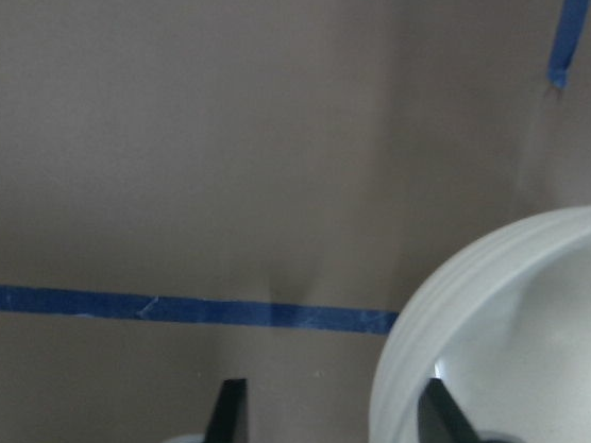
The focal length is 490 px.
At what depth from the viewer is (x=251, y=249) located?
188 mm

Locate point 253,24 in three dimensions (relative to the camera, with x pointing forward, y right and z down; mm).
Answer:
(169, -14, -68)

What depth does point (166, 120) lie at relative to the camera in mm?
173

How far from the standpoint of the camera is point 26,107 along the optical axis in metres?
0.167

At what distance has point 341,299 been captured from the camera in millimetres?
197

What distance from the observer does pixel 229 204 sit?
18.3cm

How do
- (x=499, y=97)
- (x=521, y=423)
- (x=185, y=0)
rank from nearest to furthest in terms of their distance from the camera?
(x=185, y=0) → (x=499, y=97) → (x=521, y=423)

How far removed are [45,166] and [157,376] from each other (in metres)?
0.091

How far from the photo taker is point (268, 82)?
17.4cm

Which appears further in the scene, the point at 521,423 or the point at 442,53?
the point at 521,423

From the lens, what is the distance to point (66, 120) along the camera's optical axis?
16.9 cm

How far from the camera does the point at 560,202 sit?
0.199 metres

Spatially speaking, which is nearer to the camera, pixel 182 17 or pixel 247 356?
pixel 182 17

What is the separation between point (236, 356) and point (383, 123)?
0.353 feet

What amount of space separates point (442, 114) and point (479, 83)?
0.018m

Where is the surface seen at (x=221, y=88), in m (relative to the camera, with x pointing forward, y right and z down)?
(0.173, -0.026, -0.047)

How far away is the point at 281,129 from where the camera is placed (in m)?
0.179

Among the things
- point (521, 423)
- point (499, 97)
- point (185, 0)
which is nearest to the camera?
point (185, 0)

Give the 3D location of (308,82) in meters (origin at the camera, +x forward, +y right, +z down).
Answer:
(0.176, 0.005, -0.050)

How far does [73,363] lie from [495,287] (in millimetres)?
164

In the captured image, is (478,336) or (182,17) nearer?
(182,17)

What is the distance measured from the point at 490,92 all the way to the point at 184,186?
0.120 metres

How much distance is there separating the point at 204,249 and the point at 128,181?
3.7 cm
